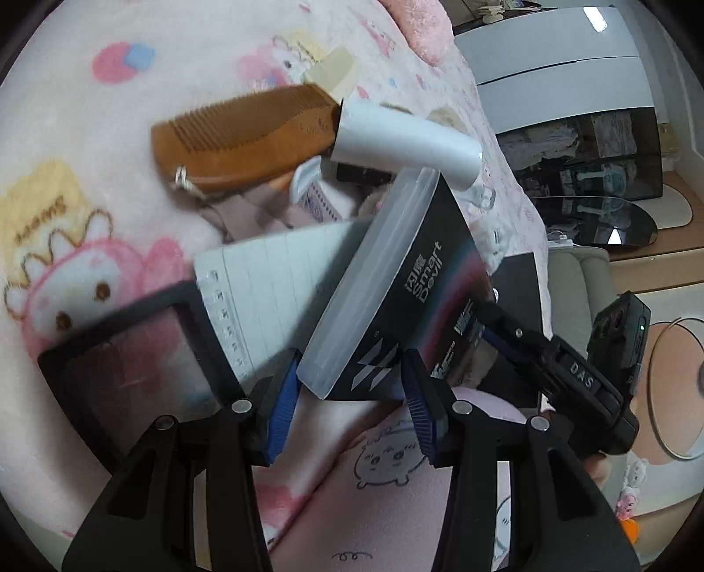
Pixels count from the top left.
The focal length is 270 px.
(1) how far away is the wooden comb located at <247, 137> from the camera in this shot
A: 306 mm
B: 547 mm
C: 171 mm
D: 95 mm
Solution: D
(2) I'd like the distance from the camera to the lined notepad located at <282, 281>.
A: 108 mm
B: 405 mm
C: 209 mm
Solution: A
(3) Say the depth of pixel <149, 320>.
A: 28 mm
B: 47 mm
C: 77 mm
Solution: C
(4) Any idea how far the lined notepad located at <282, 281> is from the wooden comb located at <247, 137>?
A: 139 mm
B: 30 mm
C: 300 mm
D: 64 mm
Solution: D
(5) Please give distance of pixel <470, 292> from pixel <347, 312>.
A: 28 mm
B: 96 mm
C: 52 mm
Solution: B
